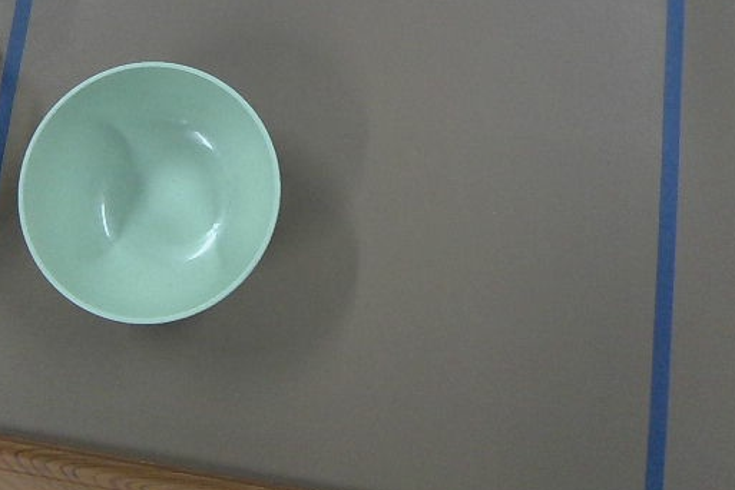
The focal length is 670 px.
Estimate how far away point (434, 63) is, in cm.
40.4
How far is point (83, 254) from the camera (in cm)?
36.1
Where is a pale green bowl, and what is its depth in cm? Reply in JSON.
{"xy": [149, 194], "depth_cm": 38.8}
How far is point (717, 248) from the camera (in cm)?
38.6
